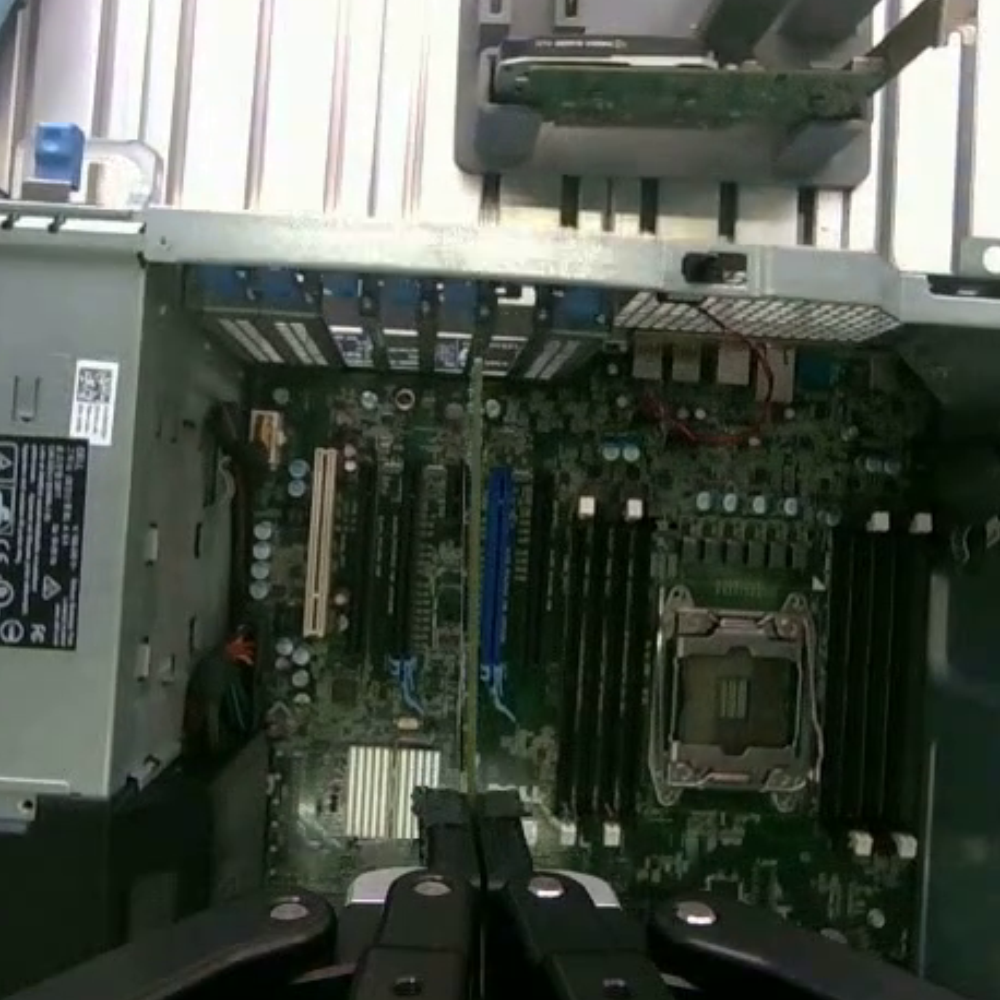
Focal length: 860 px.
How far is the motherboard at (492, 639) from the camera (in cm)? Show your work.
Real size ≈ 28.5 cm
Edges: (259, 633), (867, 649)
Apparent size = √((867 − 259)² + (649 − 633)²) = 608 px
Depth = focal length × real size / apparent size = 860 × 28.5 / 608 = 40.3 cm
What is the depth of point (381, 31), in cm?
42.9
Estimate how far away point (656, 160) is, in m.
0.425
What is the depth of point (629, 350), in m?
0.399
